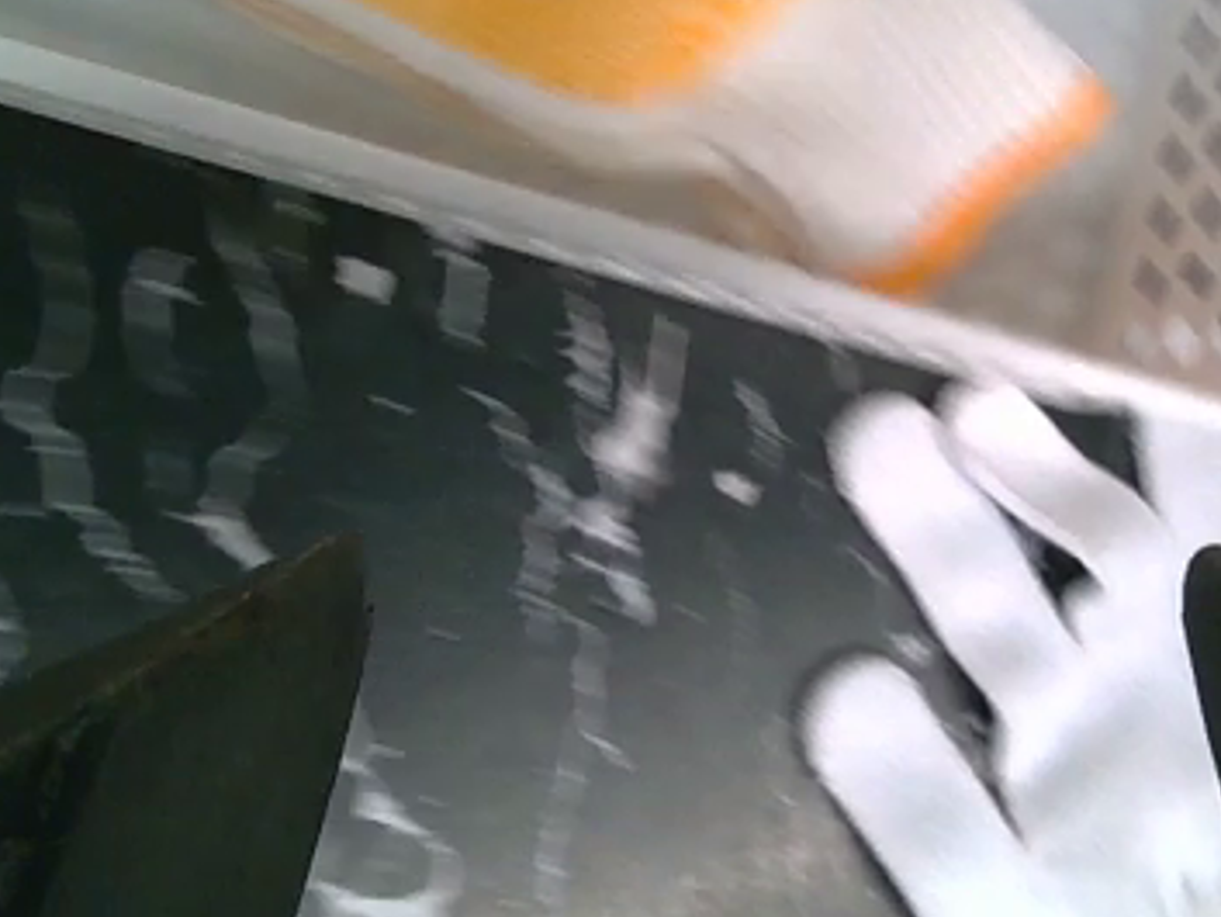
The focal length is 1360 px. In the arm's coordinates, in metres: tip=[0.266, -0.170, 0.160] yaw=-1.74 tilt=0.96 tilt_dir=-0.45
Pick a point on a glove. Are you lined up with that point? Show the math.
Glove: at (1087, 901)
Where the gripper would land if it went straight down: (527, 515)
Offset right in the picture ≈ 0.132 m
Offset up in the picture ≈ -0.093 m
Picture right, in the arm's axes = (cos(yaw), sin(yaw)) = (cos(-1.74), sin(-1.74)) = (-0.168, -0.986)
Picture up, in the arm's axes = (-sin(yaw), cos(yaw)) = (0.986, -0.168)
Move = offset right × picture right + offset up × picture up = 0.132 × (-0.168, -0.986) + (-0.093) × (0.986, -0.168) = (-0.114, -0.115) m
Target = tip + move = (0.266, -0.170) + (-0.114, -0.115) = (0.152, -0.285) m
Distance to move = √((-0.114)² + (-0.115)²) = 0.162 m
Lined up (within 0.02 m)? 0.162 ≥ 0.02, so no
